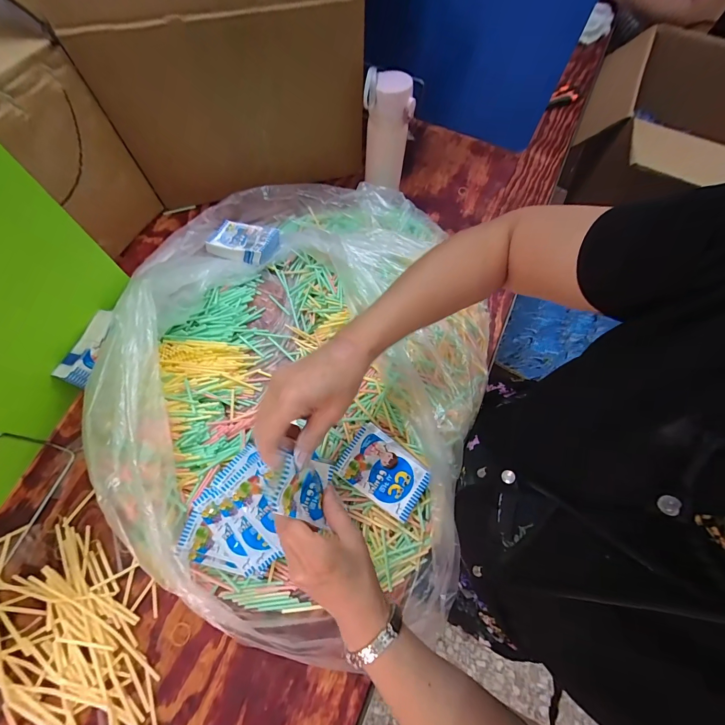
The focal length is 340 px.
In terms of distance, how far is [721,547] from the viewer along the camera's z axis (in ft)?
0.54

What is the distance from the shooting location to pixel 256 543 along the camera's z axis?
0.39m

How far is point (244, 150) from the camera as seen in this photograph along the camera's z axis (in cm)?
64.7

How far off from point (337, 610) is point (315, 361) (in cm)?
21.6

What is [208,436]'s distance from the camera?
455 millimetres

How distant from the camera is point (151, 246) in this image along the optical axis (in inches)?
24.68

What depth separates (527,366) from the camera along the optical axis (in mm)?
801

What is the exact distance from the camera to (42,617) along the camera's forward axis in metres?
0.40

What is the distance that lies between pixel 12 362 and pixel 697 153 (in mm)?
1238

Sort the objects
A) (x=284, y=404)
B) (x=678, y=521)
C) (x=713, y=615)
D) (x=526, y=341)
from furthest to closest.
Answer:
1. (x=526, y=341)
2. (x=284, y=404)
3. (x=678, y=521)
4. (x=713, y=615)

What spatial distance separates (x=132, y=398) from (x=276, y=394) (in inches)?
8.07

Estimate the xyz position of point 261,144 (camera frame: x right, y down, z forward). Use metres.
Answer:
(-0.191, -0.412, 0.646)

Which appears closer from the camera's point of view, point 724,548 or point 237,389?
point 724,548

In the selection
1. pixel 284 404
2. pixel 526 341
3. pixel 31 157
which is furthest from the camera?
pixel 526 341

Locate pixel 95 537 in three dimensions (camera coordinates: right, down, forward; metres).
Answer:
(-0.336, 0.220, 0.430)

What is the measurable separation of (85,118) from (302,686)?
77.7cm

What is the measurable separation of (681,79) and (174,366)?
4.407 ft

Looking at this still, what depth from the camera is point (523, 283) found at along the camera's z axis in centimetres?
33.5

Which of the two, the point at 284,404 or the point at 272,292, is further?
the point at 272,292

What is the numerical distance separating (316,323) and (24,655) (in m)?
0.52

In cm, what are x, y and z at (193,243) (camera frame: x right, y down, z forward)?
(-27.1, -19.0, 54.7)

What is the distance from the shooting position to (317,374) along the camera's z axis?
0.930ft

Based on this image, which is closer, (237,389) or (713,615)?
(713,615)
